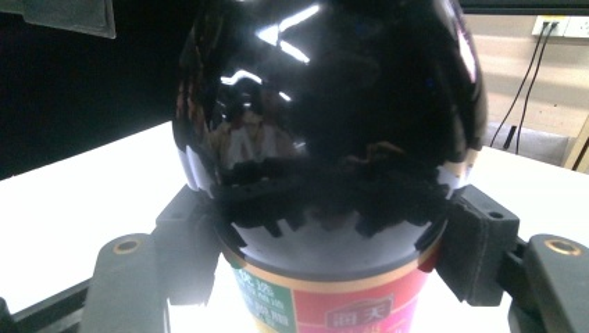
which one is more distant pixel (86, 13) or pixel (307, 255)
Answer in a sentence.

Depth comparison of pixel (86, 13) and pixel (307, 255): the farther is pixel (86, 13).

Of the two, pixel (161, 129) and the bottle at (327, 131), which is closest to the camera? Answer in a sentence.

Measured from the camera, the closer of pixel (161, 129) and the bottle at (327, 131) is the bottle at (327, 131).

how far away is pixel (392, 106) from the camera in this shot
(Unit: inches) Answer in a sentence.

The photo places pixel (392, 106) at a depth of 2 inches.

